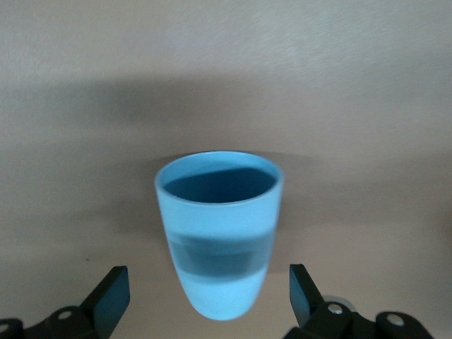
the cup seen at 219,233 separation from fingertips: 2.4 centimeters
